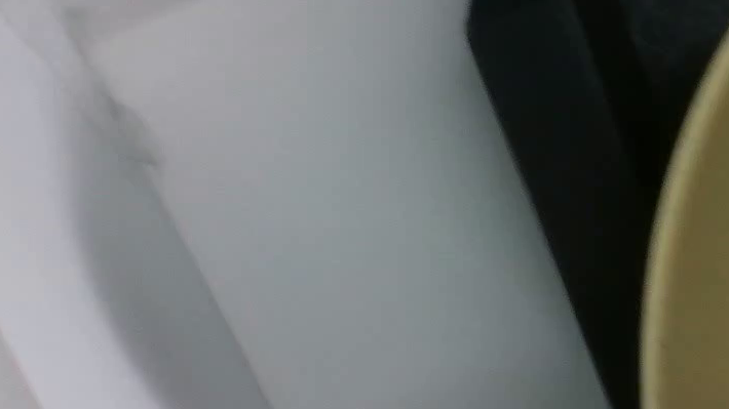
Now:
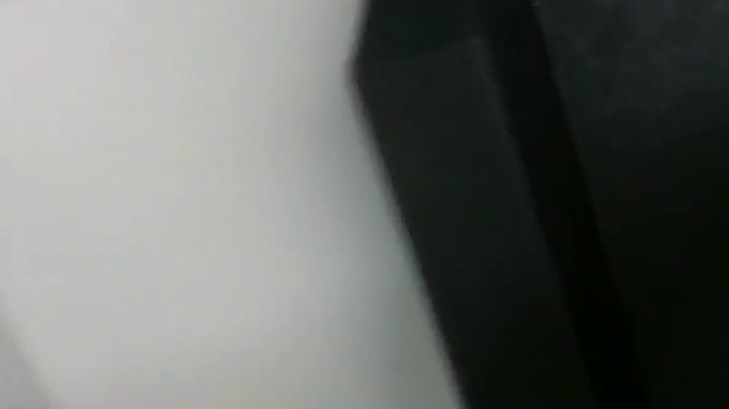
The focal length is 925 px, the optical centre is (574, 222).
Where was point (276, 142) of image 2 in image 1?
[407, 102]
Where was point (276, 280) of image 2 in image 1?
[412, 215]
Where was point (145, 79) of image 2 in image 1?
[302, 58]
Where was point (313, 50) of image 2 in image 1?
[432, 24]
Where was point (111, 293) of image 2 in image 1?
[282, 235]
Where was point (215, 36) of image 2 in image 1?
[355, 19]
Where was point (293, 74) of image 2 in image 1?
[417, 44]
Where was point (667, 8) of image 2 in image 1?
out of view
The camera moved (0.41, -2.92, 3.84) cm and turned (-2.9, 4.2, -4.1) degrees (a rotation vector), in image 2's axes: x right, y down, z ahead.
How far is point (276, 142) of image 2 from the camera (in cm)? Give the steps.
Match in image 1: (407, 102)
Lens distortion: small
With the camera's turn undone = (407, 102) rotated by (2.9, -4.2, 4.1) degrees = (345, 37)
Parallax in y = 37 - 142 = -105 px
Pixels from centre = 37 - 222 = -185 px
Depth = (focal length · move down - pixels from centre · move ahead) / parallax = (925 · (-2.92) - (-185) · 3.84) / (-105) = (-2701 - (-710.4)) / (-105) = -1990.6 / (-105) = 19.0 cm
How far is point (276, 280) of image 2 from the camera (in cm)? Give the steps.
Match in image 1: (412, 215)
Lens distortion: small
With the camera's turn undone = (412, 215) rotated by (2.9, -4.2, 4.1) degrees = (343, 153)
Parallax in y = 153 - 280 = -127 px
Pixels from centre = 153 - 222 = -69 px
Depth = (focal length · move down - pixels from centre · move ahead) / parallax = (925 · (-2.92) - (-69) · 3.84) / (-127) = (-2701 - (-264.96)) / (-127) = -2436.04 / (-127) = 19.2 cm
